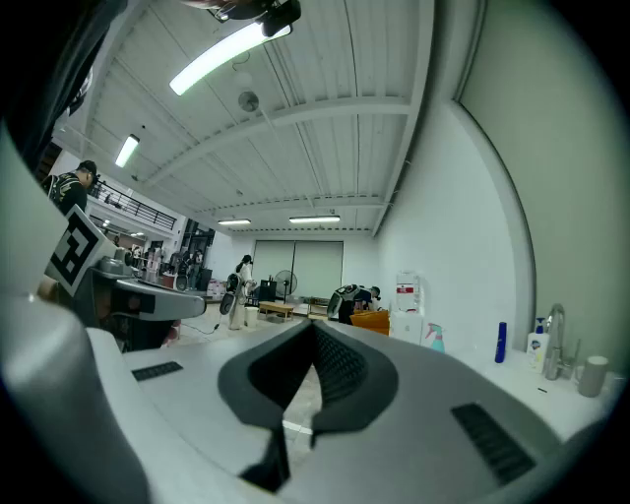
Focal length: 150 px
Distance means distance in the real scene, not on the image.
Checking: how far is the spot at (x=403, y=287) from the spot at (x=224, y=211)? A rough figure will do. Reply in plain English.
A string stretched from the spot at (x=403, y=287) to the spot at (x=224, y=211) would measure 4.4 meters.

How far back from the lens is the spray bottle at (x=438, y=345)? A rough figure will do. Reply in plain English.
The z-distance from the camera to the spray bottle at (x=438, y=345) is 0.5 meters.

